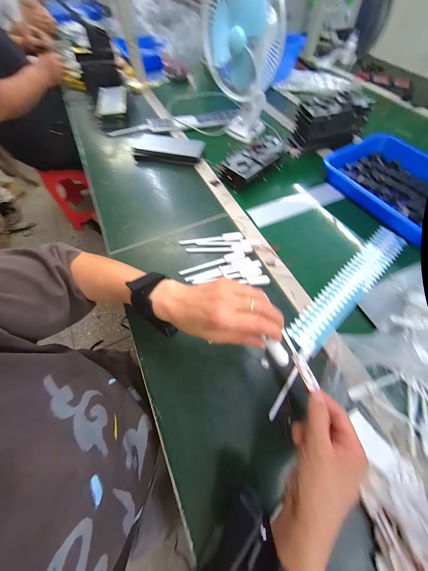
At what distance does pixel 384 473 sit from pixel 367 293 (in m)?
0.281

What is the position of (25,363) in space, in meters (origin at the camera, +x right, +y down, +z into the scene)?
(-0.210, 0.087, 0.206)

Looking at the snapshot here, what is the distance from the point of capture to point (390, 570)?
20.8cm

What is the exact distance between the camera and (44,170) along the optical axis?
103.0 cm

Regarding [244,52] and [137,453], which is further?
[244,52]

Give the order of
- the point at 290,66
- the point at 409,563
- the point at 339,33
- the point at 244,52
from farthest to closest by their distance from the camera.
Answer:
the point at 339,33 > the point at 290,66 > the point at 244,52 > the point at 409,563

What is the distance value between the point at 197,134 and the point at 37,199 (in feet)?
5.474

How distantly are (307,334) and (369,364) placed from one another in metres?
0.103

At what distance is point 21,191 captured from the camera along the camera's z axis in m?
1.478

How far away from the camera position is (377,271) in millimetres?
403

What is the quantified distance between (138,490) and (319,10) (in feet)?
6.368

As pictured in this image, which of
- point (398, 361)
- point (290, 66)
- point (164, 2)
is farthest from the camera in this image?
point (164, 2)

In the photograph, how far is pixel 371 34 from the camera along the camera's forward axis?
118.1cm

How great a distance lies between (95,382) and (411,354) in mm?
517

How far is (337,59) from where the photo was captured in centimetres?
89.9

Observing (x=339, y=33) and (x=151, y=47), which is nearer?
(x=151, y=47)

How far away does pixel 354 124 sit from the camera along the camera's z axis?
20.44 inches

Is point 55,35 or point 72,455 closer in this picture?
point 72,455

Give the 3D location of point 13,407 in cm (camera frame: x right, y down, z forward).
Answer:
(-20.0, 12.1, 18.5)

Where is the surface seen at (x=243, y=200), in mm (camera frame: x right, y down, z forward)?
(89, -256, 559)

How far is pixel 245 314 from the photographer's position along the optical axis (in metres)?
0.199

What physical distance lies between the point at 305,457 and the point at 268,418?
94 millimetres

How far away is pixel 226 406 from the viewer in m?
0.297
